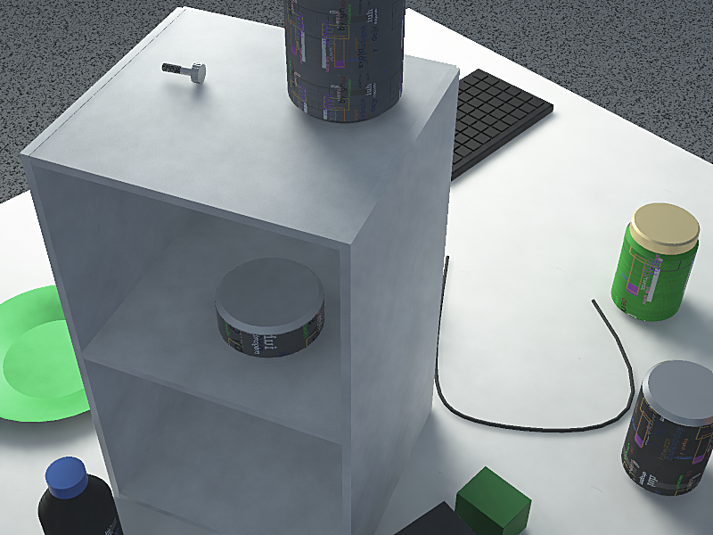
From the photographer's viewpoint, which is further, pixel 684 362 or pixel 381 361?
pixel 684 362

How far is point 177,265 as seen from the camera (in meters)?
0.865

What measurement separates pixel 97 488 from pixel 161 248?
20.5cm

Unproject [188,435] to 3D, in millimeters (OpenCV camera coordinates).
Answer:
(-159, 159, 969)

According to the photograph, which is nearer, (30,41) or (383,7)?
(383,7)

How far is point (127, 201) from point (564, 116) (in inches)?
29.46

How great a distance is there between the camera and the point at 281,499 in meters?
0.917

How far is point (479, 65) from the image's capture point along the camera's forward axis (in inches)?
57.50

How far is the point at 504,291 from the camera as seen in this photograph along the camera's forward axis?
112.4cm

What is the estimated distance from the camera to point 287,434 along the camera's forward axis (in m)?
0.971

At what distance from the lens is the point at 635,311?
1.080 m

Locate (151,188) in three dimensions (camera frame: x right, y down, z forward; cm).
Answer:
(-12.8, -4.9, 63.9)

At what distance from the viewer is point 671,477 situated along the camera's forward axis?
0.905 m

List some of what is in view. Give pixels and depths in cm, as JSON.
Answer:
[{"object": "can", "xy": [270, 308], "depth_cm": 77.9}, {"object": "bolt", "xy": [192, 71], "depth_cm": 71.6}]

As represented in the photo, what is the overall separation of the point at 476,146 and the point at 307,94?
2.099ft

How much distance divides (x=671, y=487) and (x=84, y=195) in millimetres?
568

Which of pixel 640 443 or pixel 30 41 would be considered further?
pixel 30 41

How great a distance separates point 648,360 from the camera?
1050 millimetres
